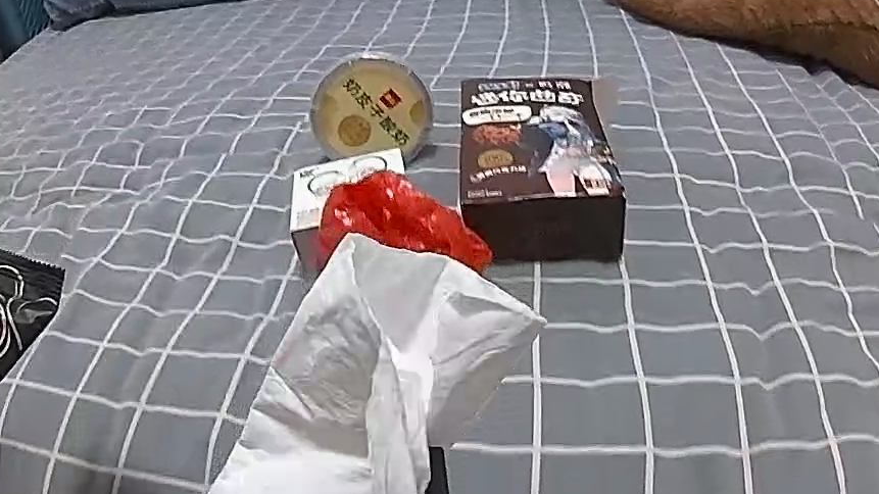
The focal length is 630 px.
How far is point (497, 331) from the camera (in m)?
0.120
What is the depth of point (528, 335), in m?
0.123
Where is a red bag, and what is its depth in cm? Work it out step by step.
Position in the image: (380, 205)
Endpoints: (322, 214), (464, 223)
Size in pixels = √((464 - 322)² + (223 - 214)²) = 142 px
Real size ≈ 7.0 cm
Depth = focal length × real size / size in pixels = 630 × 7.0 / 142 = 31.1 cm
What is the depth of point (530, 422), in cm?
26.9
